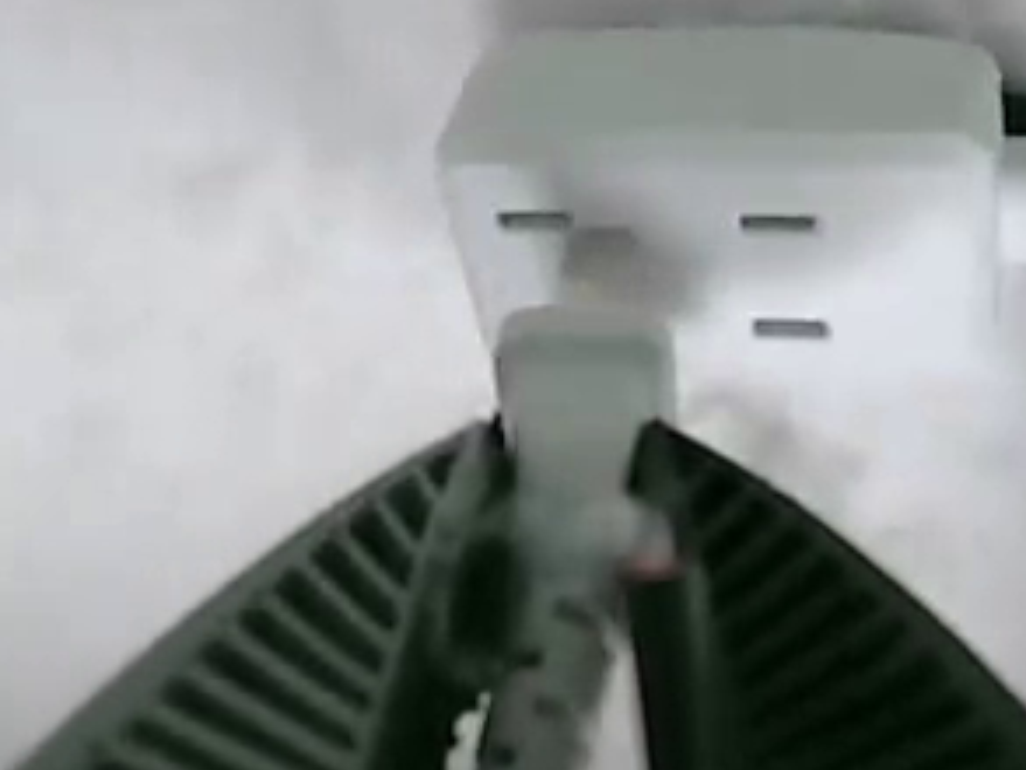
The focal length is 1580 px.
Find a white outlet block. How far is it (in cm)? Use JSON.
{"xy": [765, 187], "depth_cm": 13.9}
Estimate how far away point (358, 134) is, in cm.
17.5
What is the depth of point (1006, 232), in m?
0.154
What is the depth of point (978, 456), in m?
0.176
